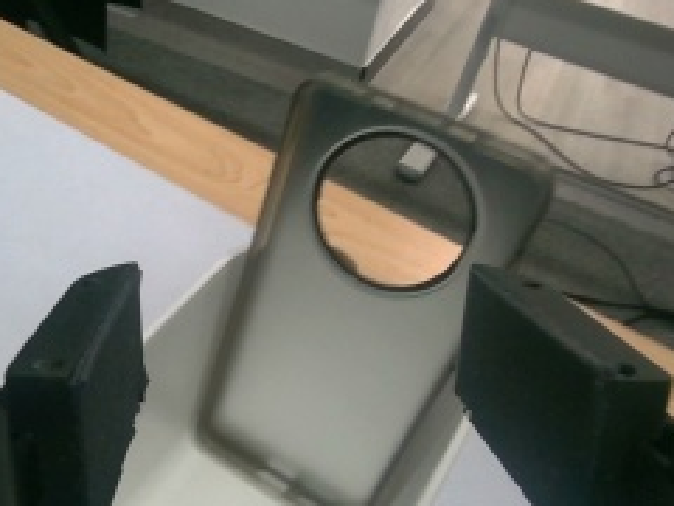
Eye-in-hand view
- Am I right that the spot at (596, 285) is closer to the camera than the phone case at pixel (352, 324), or not? Return a boolean.
- false
- Depth-wise, which is further back, the spot at (299, 476) or the spot at (358, 321)?
- the spot at (299, 476)
- Looking at this photo, what's the depth of the spot at (301, 15)? Report lengths in centimeters.
- approx. 176.1 centimetres
- Please report the distance between the lens and the spot at (150, 116). Report lengths in centimeters.
- approx. 47.1 centimetres
- what is distance between the spot at (150, 116) and the spot at (315, 434)
Report lengths in centimeters.
- approx. 32.2 centimetres
- What's the camera depth reading for the spot at (414, 406)? Report lengths in centimeters.
- approx. 22.1 centimetres
- How far does the spot at (315, 434) lie from the point of view of this shot? Report lengths in centimeters.
- approx. 24.2 centimetres
